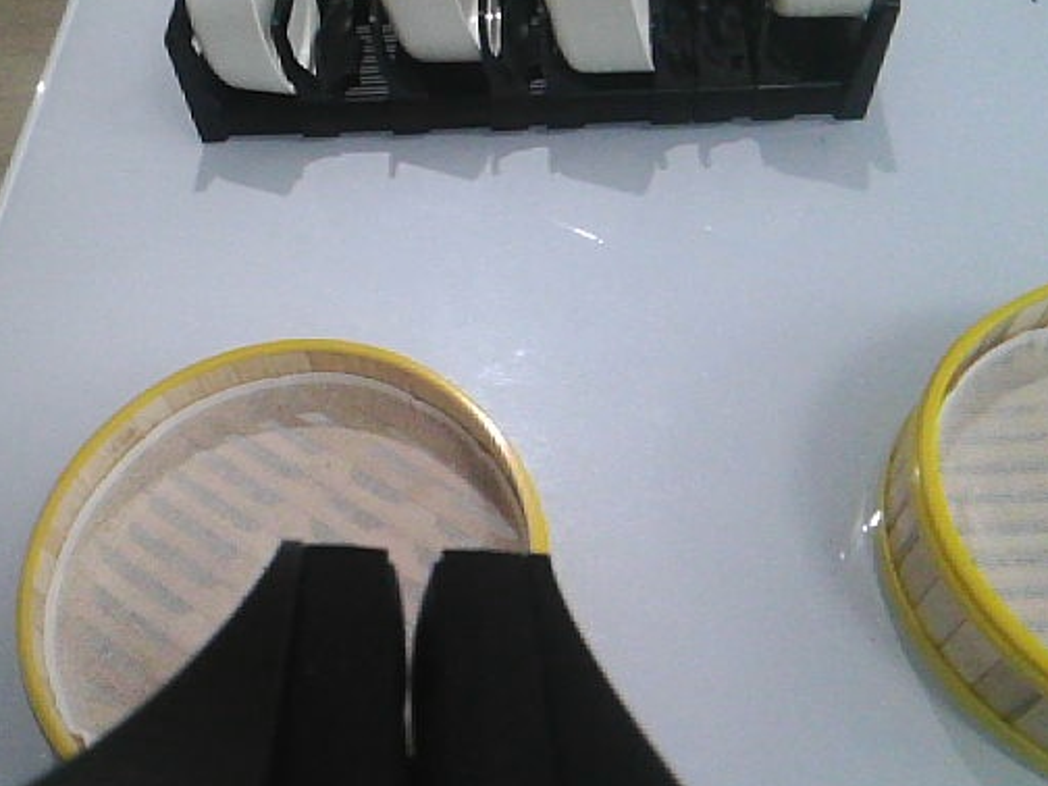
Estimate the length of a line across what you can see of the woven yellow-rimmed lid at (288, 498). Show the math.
Physical size ≈ 21.0 cm
Endpoints: (19, 603), (488, 421)
Apparent size = √((488 - 19)² + (603 - 421)²) = 503 px
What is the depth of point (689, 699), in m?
0.431
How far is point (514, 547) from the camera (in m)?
0.447
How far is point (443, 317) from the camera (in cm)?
55.7
